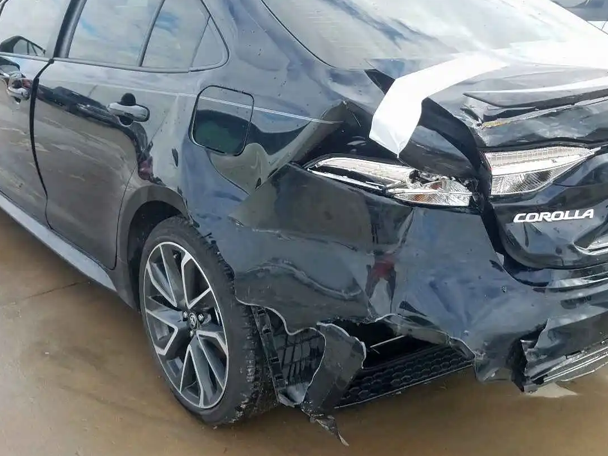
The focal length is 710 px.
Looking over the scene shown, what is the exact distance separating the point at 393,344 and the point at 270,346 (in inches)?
15.6

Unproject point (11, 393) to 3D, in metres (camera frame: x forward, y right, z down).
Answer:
(2.86, -1.14, 0.64)

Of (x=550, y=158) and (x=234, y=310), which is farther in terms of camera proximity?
(x=234, y=310)

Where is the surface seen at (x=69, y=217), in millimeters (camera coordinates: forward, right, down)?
(3241, -1056, -48)

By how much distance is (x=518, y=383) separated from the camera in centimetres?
188

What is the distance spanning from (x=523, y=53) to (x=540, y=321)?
991 millimetres

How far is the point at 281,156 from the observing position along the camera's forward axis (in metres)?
2.05

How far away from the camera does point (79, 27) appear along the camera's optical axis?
10.3 feet

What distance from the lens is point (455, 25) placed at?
2.49 m

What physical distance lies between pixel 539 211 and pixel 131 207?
60.3 inches

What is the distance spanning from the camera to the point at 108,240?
2.93 m

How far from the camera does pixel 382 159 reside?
186 cm

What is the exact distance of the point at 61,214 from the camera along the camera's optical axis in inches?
131

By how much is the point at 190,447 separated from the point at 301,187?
1110 millimetres

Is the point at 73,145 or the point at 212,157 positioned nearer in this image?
the point at 212,157

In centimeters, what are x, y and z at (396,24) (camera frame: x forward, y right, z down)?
(236, 31, -69)

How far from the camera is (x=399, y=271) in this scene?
1.86m

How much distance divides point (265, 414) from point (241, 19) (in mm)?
1446

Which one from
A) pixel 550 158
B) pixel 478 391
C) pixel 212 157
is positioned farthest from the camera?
pixel 478 391

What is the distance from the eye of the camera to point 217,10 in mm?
2389

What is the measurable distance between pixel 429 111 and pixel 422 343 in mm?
747

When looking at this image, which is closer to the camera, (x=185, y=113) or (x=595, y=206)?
(x=595, y=206)

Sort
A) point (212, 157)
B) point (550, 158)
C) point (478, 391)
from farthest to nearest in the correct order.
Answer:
point (478, 391), point (212, 157), point (550, 158)
